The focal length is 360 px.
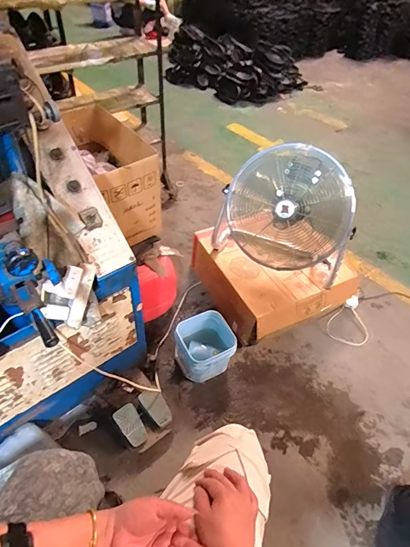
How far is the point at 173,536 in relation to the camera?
507 mm

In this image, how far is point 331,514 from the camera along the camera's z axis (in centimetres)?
122.0

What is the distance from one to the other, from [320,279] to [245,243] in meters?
0.380

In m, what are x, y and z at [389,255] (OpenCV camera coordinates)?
(1.080, -0.107, 2.132)

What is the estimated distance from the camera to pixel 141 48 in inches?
73.29

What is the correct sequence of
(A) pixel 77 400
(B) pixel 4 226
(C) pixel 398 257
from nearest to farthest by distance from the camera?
(B) pixel 4 226 < (A) pixel 77 400 < (C) pixel 398 257

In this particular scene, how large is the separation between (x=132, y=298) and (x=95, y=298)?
162 millimetres

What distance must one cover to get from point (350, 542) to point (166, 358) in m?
0.911

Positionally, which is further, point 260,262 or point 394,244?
point 394,244

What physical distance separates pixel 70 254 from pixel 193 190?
1.587m

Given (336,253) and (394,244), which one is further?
(394,244)

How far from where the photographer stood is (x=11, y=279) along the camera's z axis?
0.707 metres

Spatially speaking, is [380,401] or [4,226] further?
[380,401]

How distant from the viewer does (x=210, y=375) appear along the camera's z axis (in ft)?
4.994

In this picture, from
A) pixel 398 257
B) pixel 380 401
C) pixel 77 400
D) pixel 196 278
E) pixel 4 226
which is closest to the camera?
pixel 4 226

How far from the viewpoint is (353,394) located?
153.2cm

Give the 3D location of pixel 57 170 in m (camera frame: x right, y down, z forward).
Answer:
(-0.414, -0.290, 1.026)

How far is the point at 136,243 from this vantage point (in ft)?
5.208

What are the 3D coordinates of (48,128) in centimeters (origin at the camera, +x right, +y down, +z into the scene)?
(-45.0, -41.5, 104.6)

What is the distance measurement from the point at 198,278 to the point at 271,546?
1.128 metres

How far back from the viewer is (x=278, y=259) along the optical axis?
1688 millimetres

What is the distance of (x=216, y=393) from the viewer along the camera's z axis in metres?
1.482

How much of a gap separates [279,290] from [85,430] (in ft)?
3.081
